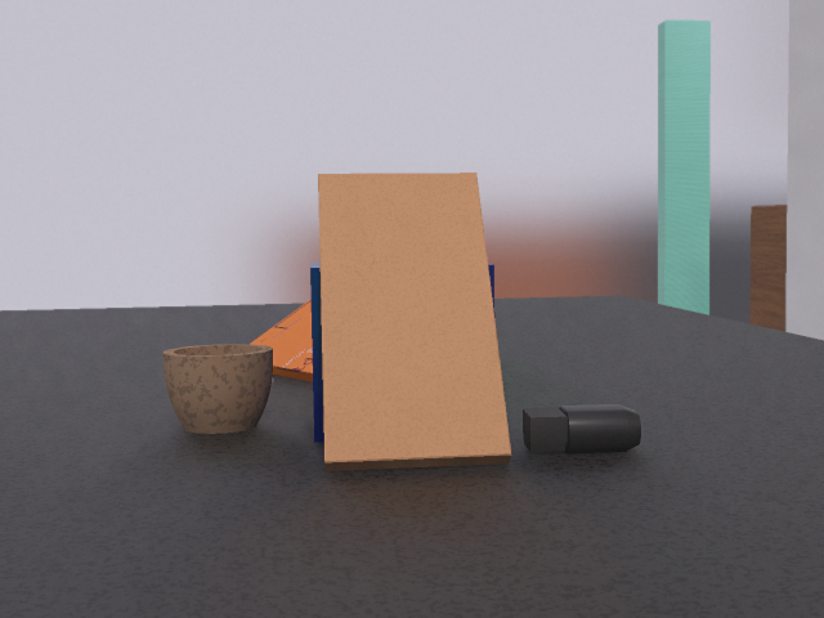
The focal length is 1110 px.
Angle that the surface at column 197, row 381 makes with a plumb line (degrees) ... 6
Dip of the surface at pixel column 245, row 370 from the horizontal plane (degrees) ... 87
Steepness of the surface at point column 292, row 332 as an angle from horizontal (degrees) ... 30
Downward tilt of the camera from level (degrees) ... 5
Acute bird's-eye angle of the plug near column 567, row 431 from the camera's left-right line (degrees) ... 2
